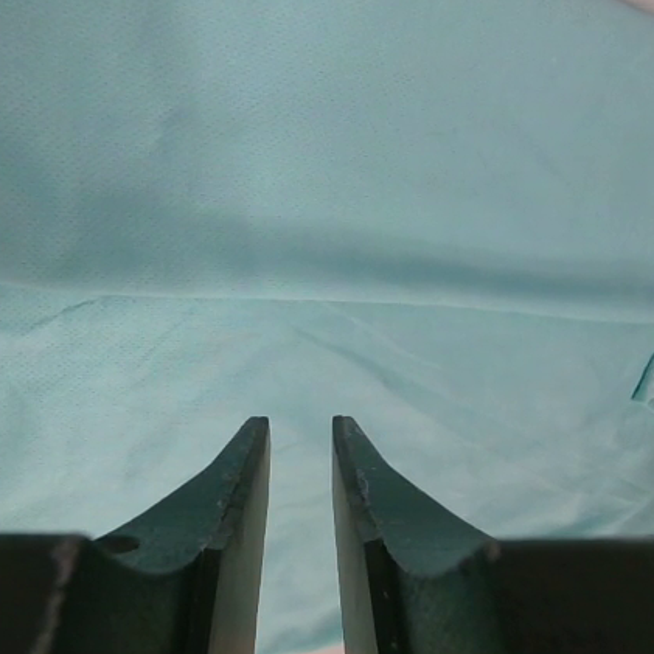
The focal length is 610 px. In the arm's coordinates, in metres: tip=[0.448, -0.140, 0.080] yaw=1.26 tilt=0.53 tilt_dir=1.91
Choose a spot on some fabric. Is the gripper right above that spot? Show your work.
Fabric: at (118, 221)
Going straight down, the gripper lands at: (210, 309)
Gap right in the picture ≈ -0.025 m
Gap up in the picture ≈ 0.034 m
Picture right, in the arm's axes = (cos(yaw), sin(yaw)) = (cos(1.26), sin(1.26)) = (0.306, 0.952)
Picture up, in the arm's axes = (-sin(yaw), cos(yaw)) = (-0.952, 0.306)
Move = gap right × picture right + gap up × picture up = -0.025 × (0.306, 0.952) + 0.034 × (-0.952, 0.306) = (-0.040, -0.013) m
Goal = tip + move = (0.448, -0.140) + (-0.040, -0.013) = (0.408, -0.153) m
Length of the move = √((-0.040)² + (-0.013)²) = 0.042 m
Lined up (within 0.02 m)? 0.042 ≥ 0.02, so no
